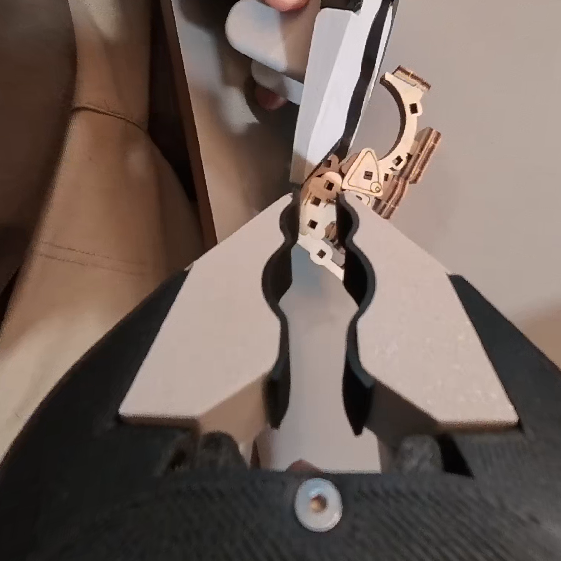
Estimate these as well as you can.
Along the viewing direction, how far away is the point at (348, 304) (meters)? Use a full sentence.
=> In camera coordinates, the point at (348, 304) has a depth of 0.187m.
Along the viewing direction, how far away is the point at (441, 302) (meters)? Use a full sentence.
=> In camera coordinates, the point at (441, 302) has a depth of 0.084m.
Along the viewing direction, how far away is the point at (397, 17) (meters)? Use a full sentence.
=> In camera coordinates, the point at (397, 17) has a depth of 0.231m.
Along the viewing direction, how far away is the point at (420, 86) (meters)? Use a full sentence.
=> In camera coordinates, the point at (420, 86) has a depth of 0.151m.
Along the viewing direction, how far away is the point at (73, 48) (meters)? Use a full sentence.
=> In camera coordinates, the point at (73, 48) has a depth of 0.216m.
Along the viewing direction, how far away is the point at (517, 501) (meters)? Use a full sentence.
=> In camera coordinates, the point at (517, 501) has a depth of 0.052m.
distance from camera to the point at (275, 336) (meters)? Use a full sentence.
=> The photo places the point at (275, 336) at a depth of 0.080m.
